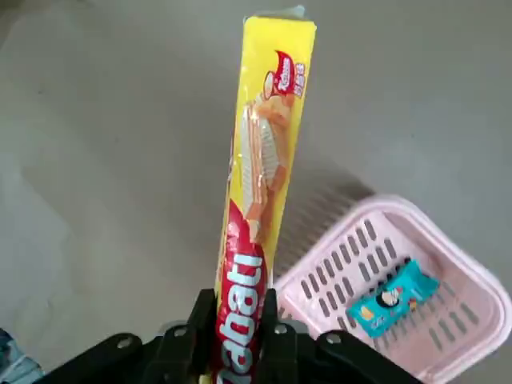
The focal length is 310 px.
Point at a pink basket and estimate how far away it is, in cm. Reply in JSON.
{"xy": [465, 322], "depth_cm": 35.4}
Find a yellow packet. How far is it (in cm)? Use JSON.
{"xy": [278, 44], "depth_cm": 10.1}
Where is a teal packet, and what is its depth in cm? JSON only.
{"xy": [378, 311], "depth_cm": 46.2}
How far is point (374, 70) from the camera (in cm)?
45.8
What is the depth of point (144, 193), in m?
0.588
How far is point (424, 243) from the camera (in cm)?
45.1
